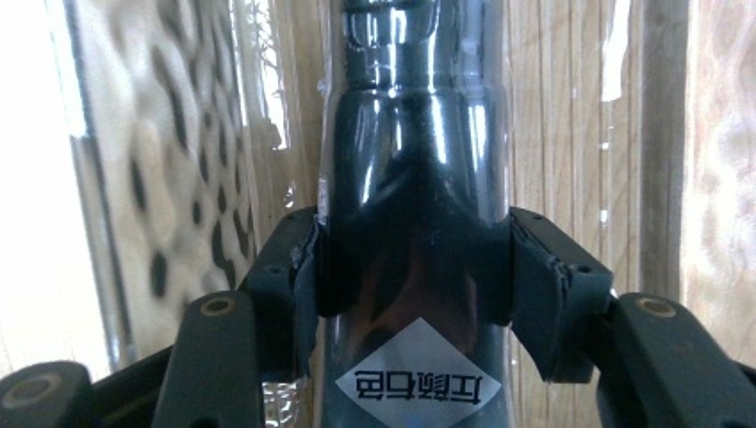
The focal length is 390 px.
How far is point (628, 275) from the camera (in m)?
0.137
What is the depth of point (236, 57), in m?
0.121
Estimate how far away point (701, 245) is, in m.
0.131
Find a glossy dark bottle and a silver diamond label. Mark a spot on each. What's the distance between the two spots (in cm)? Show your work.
Glossy dark bottle: at (412, 207), depth ≈ 8.1 cm
Silver diamond label: at (416, 384), depth ≈ 8.5 cm
Gap across the image ≈ 3.9 cm
Depth gap = 8.5 − 8.1 = 0.4 cm
Distance = √(gap across the image² + depth gap²) = √(3.9² + 0.4²) = 3.9 cm
